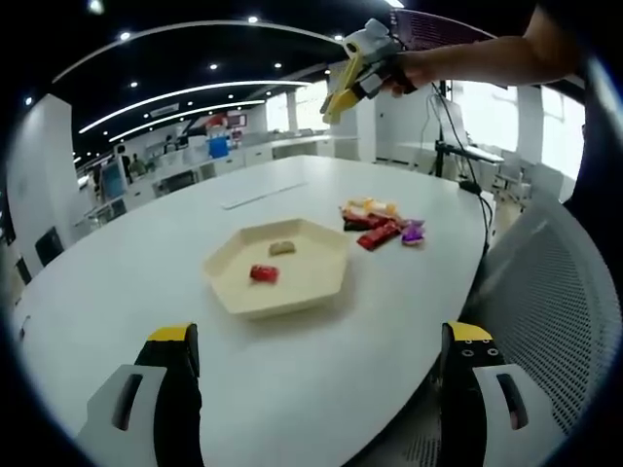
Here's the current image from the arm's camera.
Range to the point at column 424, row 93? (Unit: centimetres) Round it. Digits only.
330
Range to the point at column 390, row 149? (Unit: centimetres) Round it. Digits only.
456
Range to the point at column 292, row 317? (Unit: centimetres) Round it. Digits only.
23
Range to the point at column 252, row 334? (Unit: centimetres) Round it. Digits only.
21
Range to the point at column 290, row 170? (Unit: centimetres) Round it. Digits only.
92
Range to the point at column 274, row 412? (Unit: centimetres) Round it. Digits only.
13
